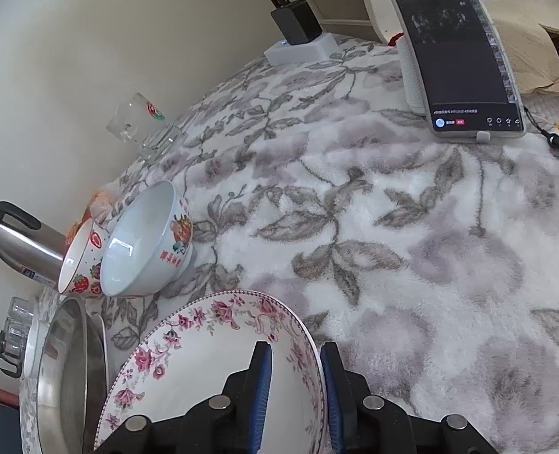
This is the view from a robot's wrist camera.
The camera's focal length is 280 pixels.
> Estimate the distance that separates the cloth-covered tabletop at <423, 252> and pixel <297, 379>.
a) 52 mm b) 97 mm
b
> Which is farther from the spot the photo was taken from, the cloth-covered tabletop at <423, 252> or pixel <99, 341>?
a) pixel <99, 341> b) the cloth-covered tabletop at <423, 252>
a
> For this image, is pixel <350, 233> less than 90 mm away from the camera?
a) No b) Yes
a
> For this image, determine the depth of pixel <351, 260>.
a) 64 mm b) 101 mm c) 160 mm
c
